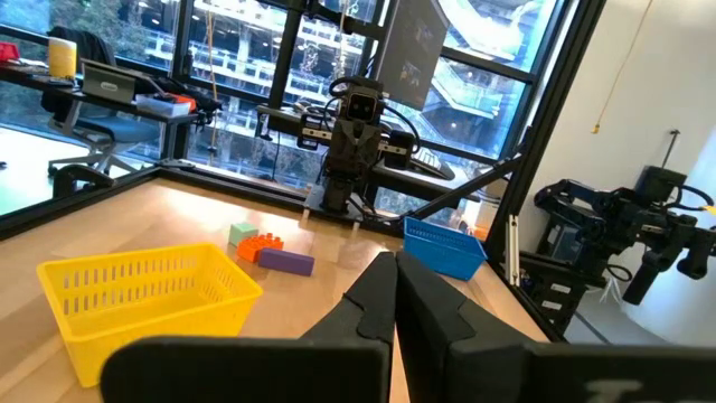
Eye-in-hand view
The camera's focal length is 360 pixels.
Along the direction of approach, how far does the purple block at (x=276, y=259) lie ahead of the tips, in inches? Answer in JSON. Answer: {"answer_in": 14}
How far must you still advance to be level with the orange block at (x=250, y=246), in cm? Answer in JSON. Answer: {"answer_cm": 36}
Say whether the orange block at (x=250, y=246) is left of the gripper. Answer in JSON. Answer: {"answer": true}
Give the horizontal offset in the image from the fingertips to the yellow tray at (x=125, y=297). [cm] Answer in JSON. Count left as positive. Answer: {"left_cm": 25}
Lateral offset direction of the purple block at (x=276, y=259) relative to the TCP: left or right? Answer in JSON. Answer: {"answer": "left"}
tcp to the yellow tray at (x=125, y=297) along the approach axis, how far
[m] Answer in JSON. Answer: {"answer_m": 0.21}
